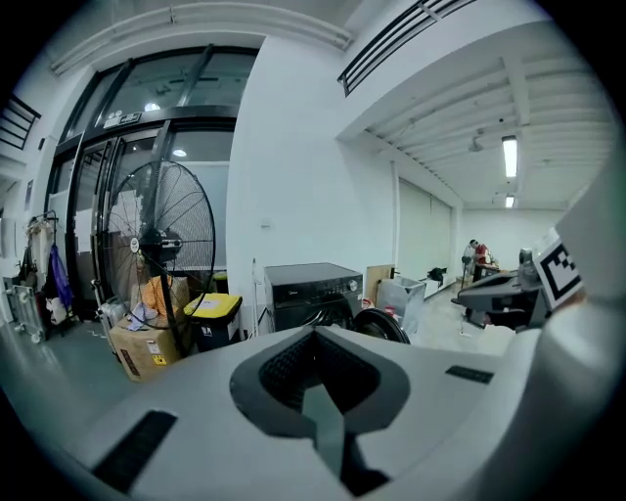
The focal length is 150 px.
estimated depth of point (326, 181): 1.63 meters
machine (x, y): (314, 287)
